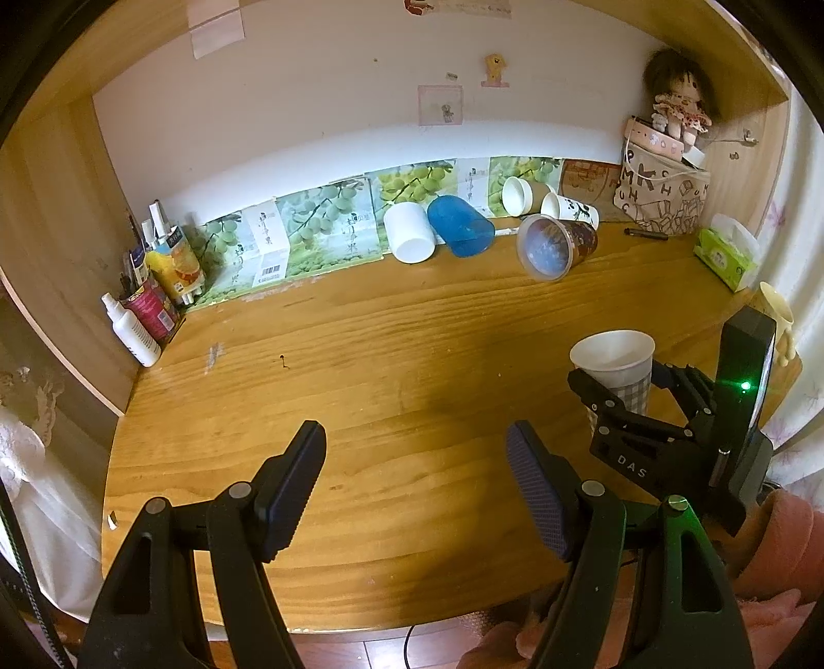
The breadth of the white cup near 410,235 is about 61 mm.
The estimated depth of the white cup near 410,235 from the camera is 405 mm.
